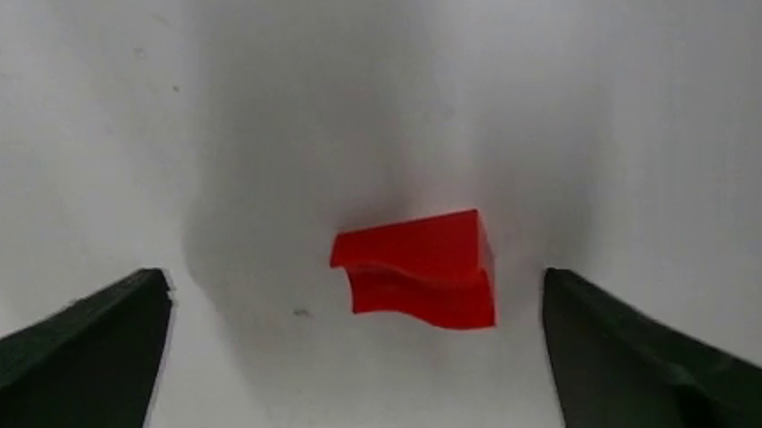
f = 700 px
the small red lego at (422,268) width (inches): 0.8
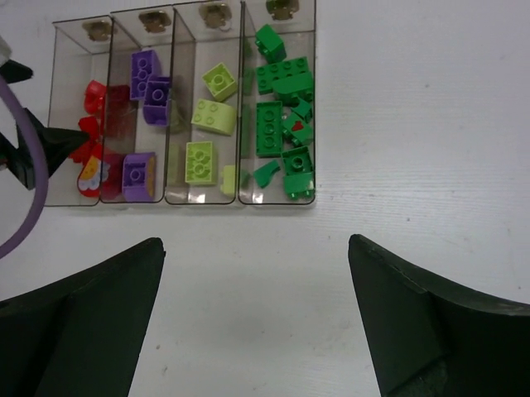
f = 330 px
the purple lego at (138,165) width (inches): 1.5
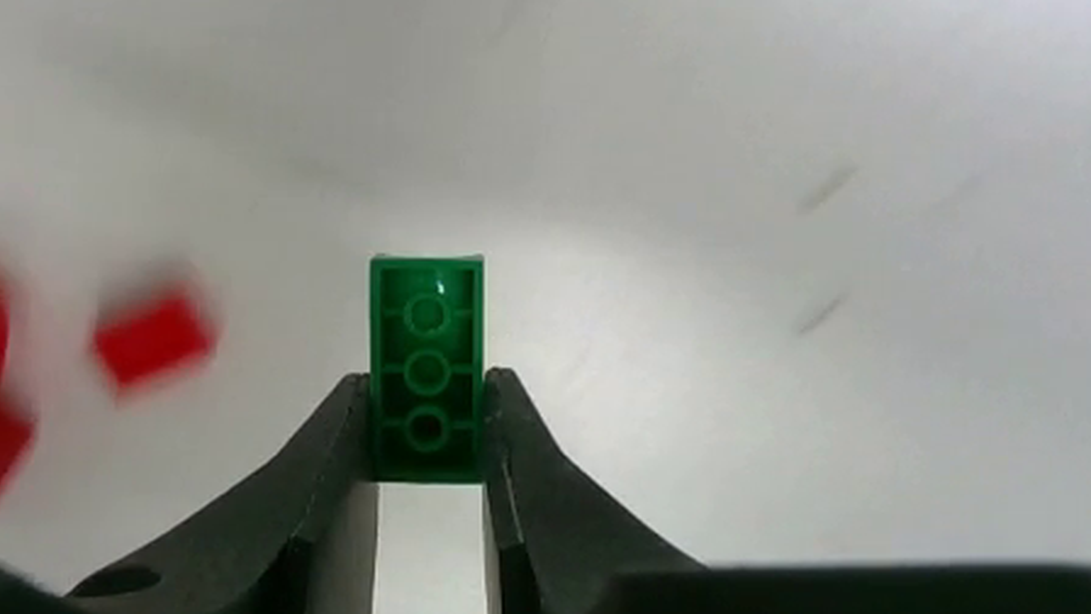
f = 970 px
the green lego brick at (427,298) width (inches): 0.6
